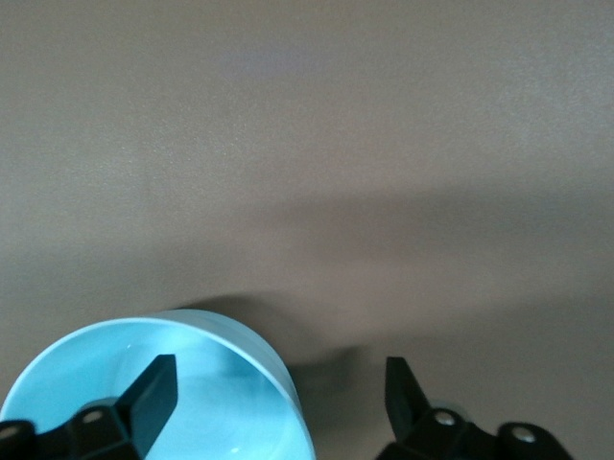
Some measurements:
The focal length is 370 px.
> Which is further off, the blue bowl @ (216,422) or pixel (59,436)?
The blue bowl @ (216,422).
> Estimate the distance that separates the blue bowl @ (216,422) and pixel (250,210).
0.103 metres.
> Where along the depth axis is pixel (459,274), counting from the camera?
0.163 metres.
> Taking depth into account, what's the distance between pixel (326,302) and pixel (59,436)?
0.105 metres.
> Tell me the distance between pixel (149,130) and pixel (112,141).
0.018 metres.
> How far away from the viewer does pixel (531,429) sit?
0.097 metres.
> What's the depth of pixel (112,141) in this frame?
0.166 metres.
